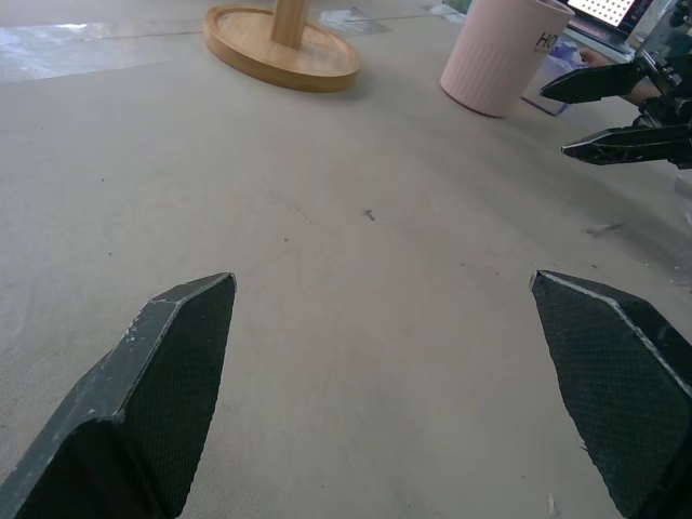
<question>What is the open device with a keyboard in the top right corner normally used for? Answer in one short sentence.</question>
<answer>It is used for computing tasks such as typing and running programs.</answer>
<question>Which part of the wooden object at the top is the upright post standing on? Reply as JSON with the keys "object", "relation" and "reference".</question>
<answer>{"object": "wooden post", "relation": "on", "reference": "round wooden base"}</answer>
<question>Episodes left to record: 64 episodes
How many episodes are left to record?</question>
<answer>64 episodes</answer>
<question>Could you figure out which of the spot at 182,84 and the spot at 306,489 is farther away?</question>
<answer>spot at 182,84</answer>
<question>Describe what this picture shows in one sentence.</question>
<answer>Two dark gripper fingers reach over a mostly bare greyish surface, with a round wooden stand, a pink ribbed container, another dark gripper and part of a laptop toward the far side.</answer>
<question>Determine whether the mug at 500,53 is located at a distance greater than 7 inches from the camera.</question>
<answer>yes</answer>
